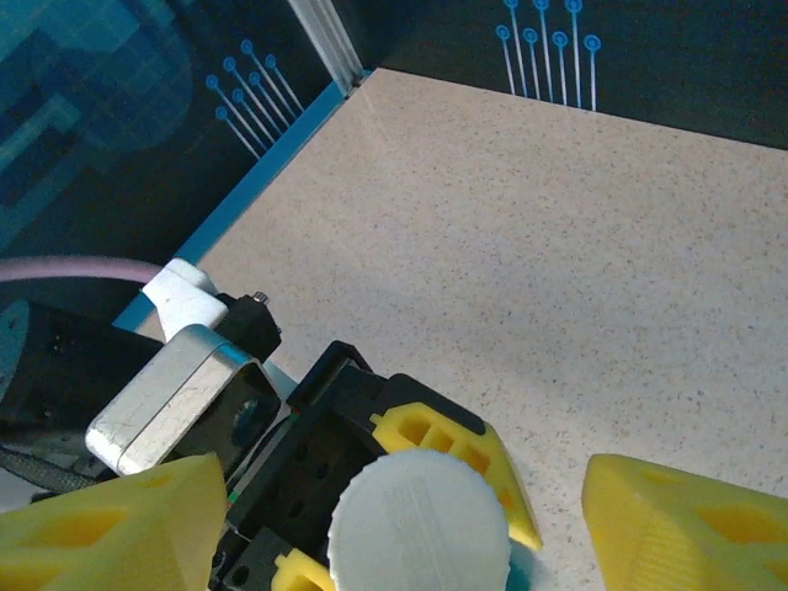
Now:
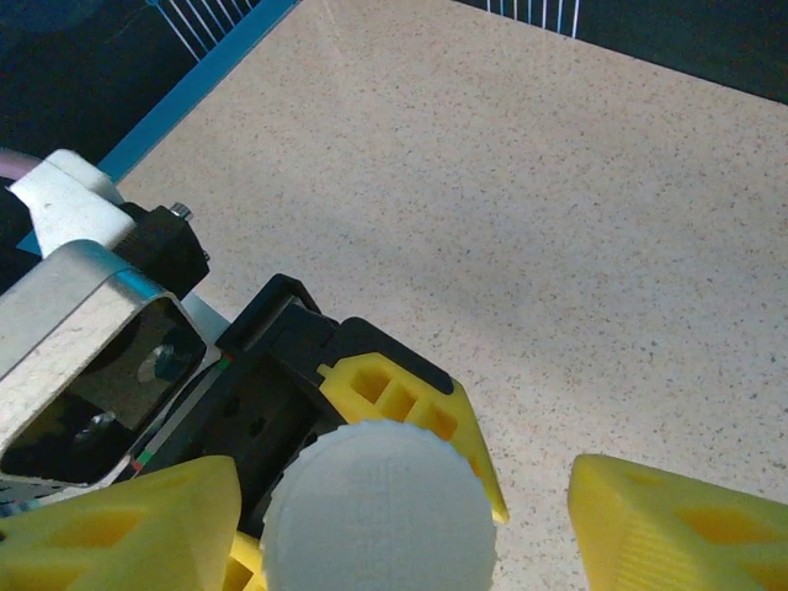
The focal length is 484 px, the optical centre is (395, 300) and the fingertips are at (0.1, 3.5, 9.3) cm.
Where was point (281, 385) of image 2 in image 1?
[340, 434]
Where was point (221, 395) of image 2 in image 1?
[292, 443]
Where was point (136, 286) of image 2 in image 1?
[232, 355]
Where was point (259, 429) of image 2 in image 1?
[324, 472]
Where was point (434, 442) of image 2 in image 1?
[457, 467]
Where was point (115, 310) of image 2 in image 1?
[219, 373]
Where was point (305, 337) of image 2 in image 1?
[359, 392]
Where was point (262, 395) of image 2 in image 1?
[326, 442]
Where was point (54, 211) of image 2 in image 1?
[173, 304]
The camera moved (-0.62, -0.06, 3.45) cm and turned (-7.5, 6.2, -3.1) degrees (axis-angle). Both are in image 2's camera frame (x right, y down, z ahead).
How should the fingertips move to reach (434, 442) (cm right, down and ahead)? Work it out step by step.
Match in image 1: (457, 467)
Lens distortion: small
Without the rotation = (457, 467) rotated by (7.5, -6.2, 3.1) degrees = (396, 399)
Disparity in y = 399 - 442 = -43 px
Pixels from centre = 399 - 300 = 99 px
Depth = (focal length * move down - pixels from centre * move ahead) / disparity = (484 * (-0.06) - 99 * 3.45) / (-43) = (-29.04 - 341.55) / (-43) = -370.59 / (-43) = 8.6 cm
Right of the camera = (x - centre x) * depth / focal length = (434 - 395) * 8.6 / 484 = 0.7 cm
Down from the camera = (y - centre y) * depth / focal length = (442 - 300) * 8.6 / 484 = 2.5 cm
From the fingertips = (right, down, depth) - fingertips = (0.7, 2.5, 8.6) - (0.1, 3.5, 9.3) = (0.6, -1.0, -0.7) cm
Between the fingers? maybe
